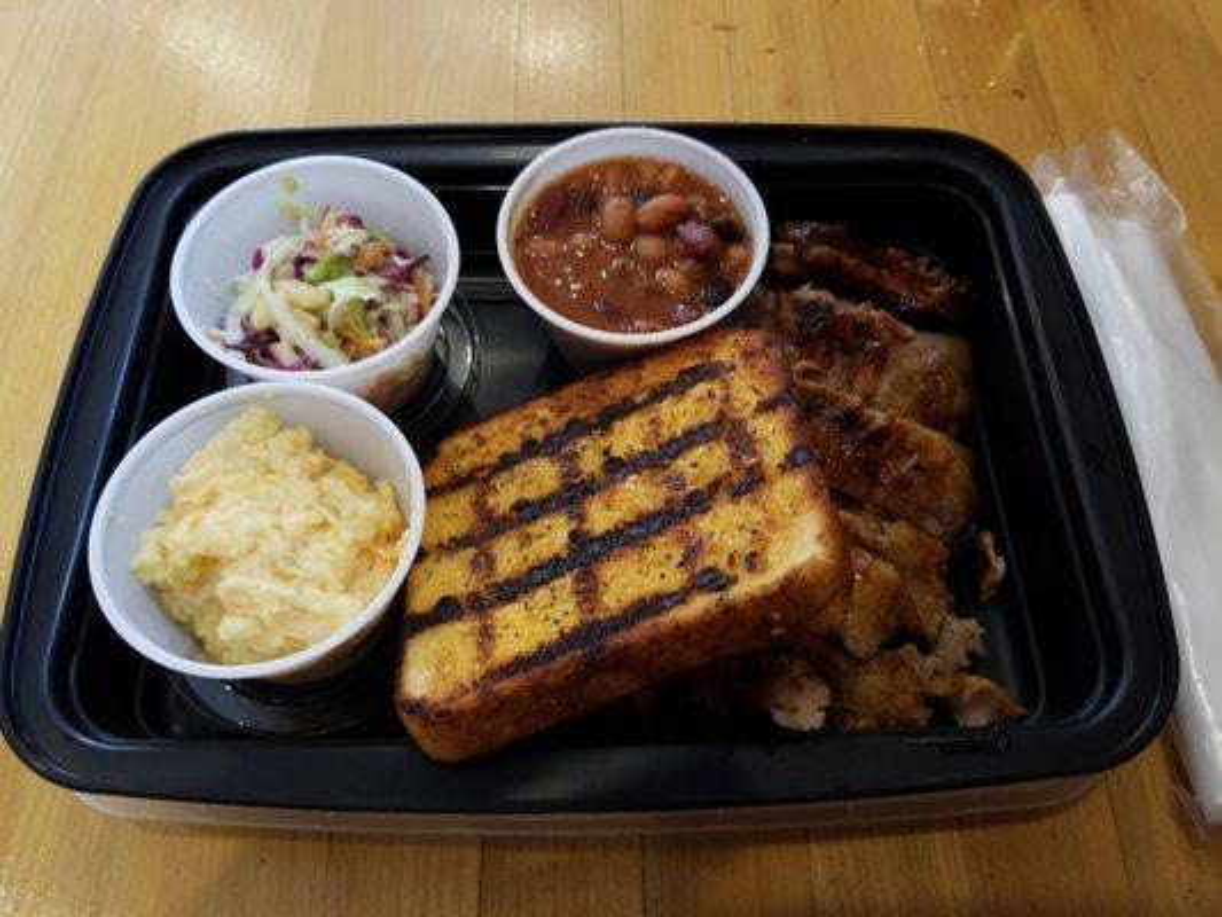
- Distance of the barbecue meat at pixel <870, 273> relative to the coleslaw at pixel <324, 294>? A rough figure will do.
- 6 inches
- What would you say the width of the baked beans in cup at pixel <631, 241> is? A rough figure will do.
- 3 inches
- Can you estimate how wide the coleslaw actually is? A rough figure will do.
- 2 inches
